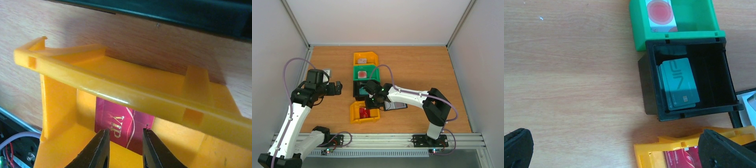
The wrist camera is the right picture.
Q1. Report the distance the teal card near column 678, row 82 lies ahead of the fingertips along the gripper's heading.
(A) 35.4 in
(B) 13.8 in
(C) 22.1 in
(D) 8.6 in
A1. (D)

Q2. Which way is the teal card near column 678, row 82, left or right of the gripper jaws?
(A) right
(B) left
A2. (A)

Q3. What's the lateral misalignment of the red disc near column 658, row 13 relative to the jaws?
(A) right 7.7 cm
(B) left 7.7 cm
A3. (A)

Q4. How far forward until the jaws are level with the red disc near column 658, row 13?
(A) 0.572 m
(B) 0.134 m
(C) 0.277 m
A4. (C)

